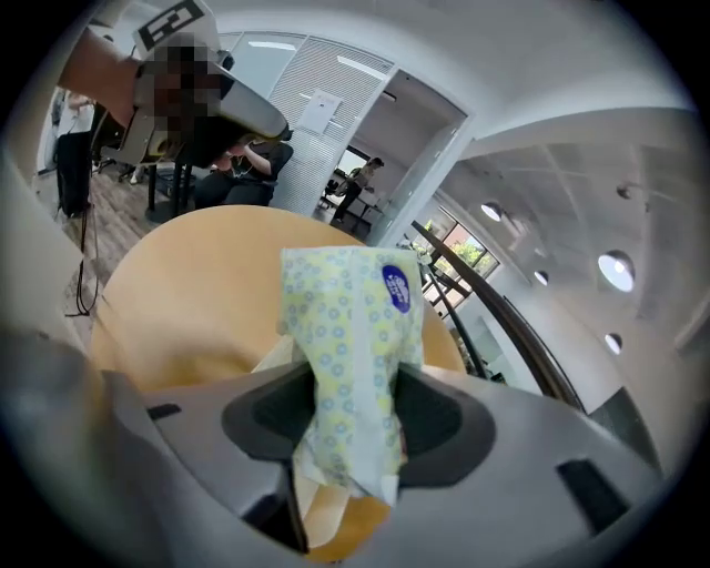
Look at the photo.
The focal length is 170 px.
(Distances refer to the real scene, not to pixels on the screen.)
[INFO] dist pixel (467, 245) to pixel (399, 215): 4.380 m.
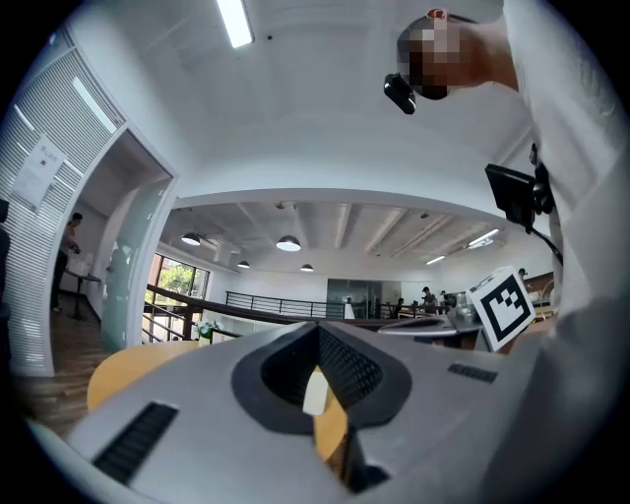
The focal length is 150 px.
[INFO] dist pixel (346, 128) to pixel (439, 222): 3.838 m.
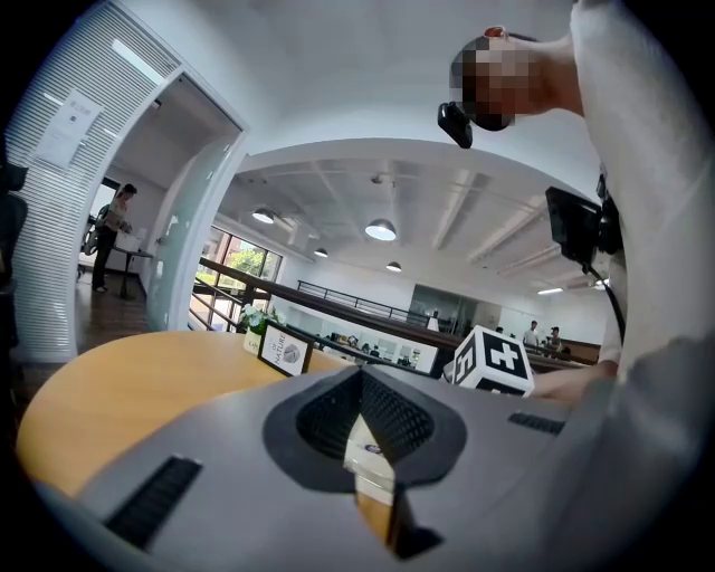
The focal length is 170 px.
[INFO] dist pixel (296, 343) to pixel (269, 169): 3.822 m.
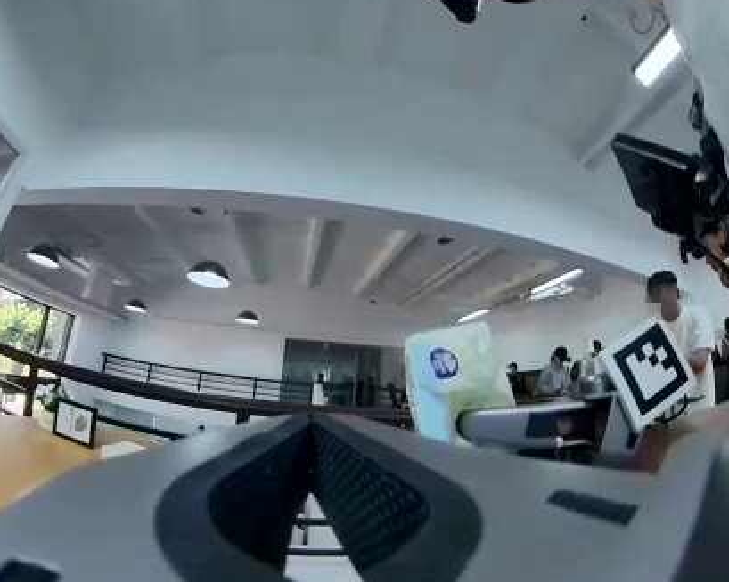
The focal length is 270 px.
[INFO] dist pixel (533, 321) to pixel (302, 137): 6.865 m.
